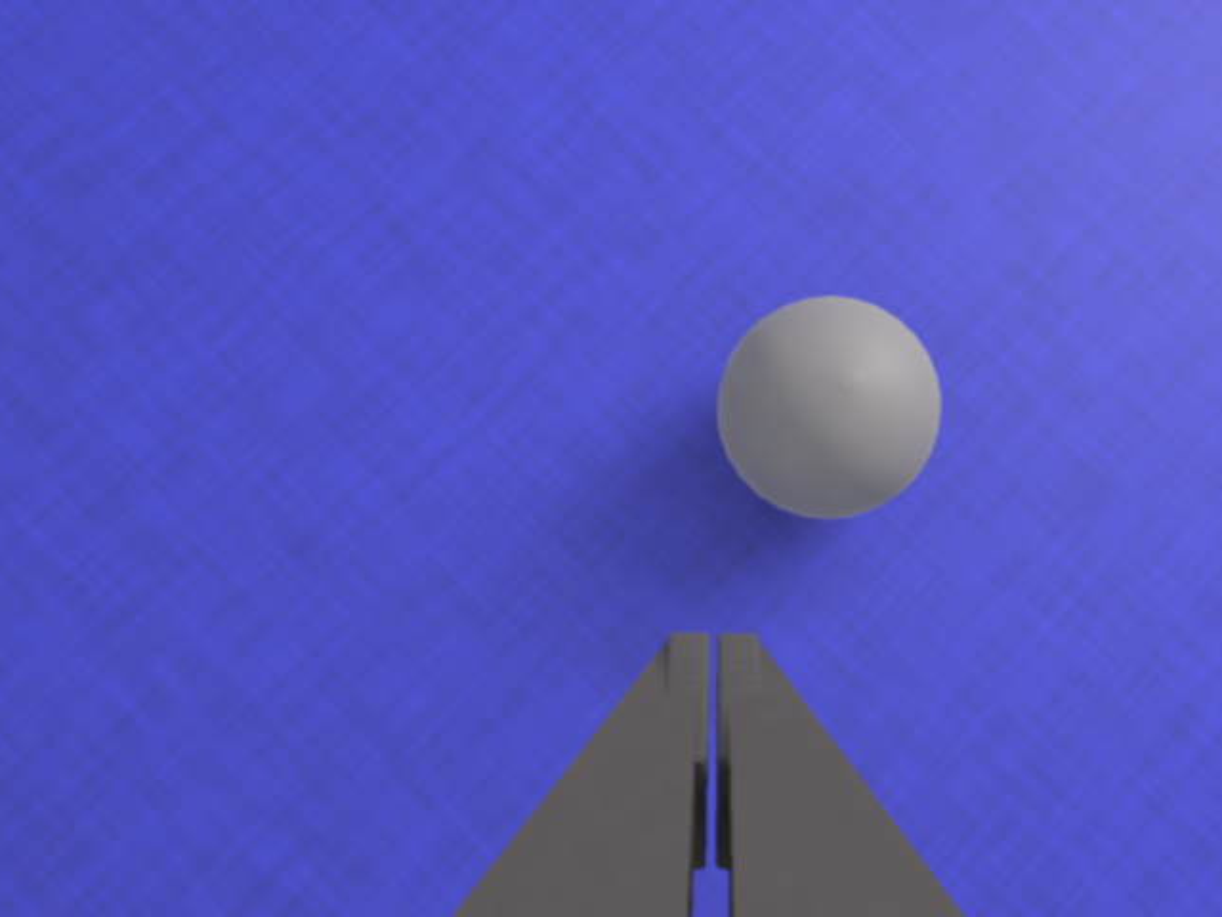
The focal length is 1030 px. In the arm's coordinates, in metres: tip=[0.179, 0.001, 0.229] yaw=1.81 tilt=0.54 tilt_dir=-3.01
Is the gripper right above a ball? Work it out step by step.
Ball: pixel (829, 407)
Going straight down, the gripper lands at: (679, 657)
Error right in the picture ≈ 0.031 m
Error up in the picture ≈ 0.057 m
Picture right, in the arm's axes = (cos(yaw), sin(yaw)) = (cos(1.81), sin(1.81)) = (-0.237, 0.972)
Picture up, in the arm's axes = (-sin(yaw), cos(yaw)) = (-0.972, -0.237)
Move = error right × picture right + error up × picture up = 0.031 × (-0.237, 0.972) + 0.057 × (-0.972, -0.237) = (-0.063, 0.017) m
Goal = tip + move = (0.179, 0.001) + (-0.063, 0.017) = (0.116, 0.018) m
Distance to move = √((-0.063)² + 0.017²) = 0.065 m
Lined up (within 0.02 m)? 0.065 ≥ 0.02, so no
